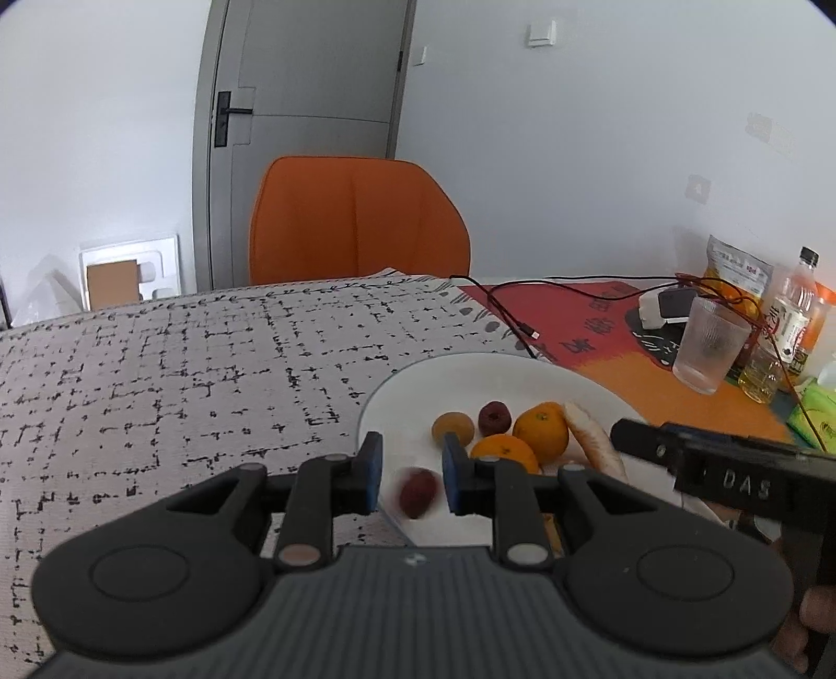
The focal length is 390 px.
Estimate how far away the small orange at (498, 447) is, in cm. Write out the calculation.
Physical size ≈ 3.5 cm
Edge pixels: (477, 442), (536, 458)
Apparent size = √((536 − 477)² + (458 − 442)²) = 61 px
Distance = focal length × physical size ÷ apparent size = 390 × 3.5 ÷ 61 = 22.4 cm
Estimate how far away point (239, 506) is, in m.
0.072
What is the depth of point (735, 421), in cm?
33.7
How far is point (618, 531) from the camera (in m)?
0.061
